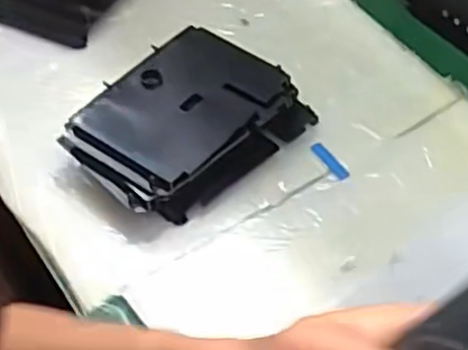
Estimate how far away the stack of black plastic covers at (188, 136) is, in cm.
66.6
